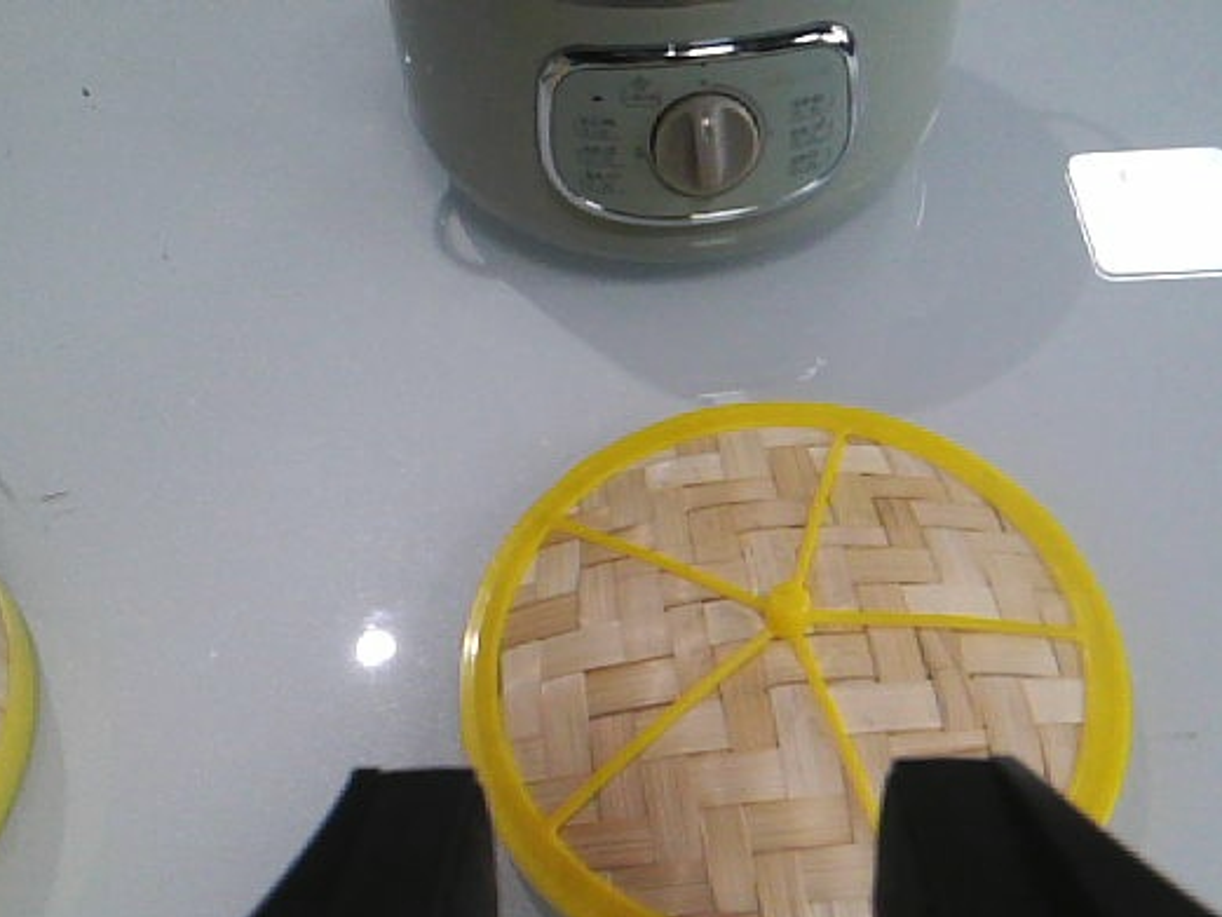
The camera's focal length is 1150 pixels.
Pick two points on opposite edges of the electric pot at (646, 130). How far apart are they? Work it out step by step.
Actual size ≈ 21.5 cm
Edges: (423, 131), (925, 131)
Size in the image = 925 - 423 = 502 px
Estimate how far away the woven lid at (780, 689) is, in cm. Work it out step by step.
Actual size ≈ 22.0 cm
Edges: (540, 887), (1023, 492)
Size in the image = √((1023 - 540)² + (887 - 492)²) = 624 px
Depth = focal length · actual size / size in the image = 1150 · 22.0 / 624 = 40.5 cm
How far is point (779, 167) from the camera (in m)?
0.452
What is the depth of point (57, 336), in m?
0.514
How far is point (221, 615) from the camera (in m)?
0.432
